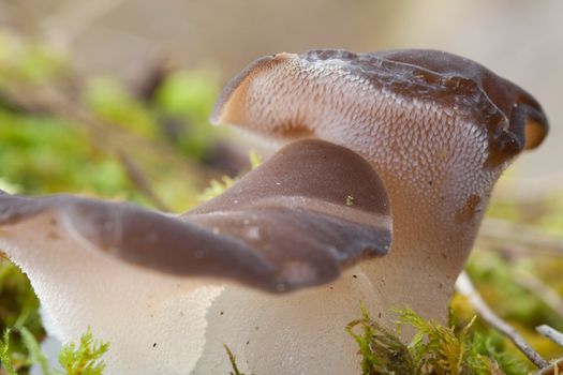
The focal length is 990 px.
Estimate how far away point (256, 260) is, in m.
0.073
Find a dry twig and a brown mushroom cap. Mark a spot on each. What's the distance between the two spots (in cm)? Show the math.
Dry twig: at (497, 320), depth ≈ 10.8 cm
Brown mushroom cap: at (391, 81), depth ≈ 8.6 cm
Difference across the image ≈ 2.8 cm
Depth difference = 10.8 − 8.6 = 2.2 cm
Straight-line distance = √(difference across the image² + depth difference²) = √(2.8² + 2.2²) = 3.6 cm
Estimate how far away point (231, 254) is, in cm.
7.3
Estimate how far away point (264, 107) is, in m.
0.096
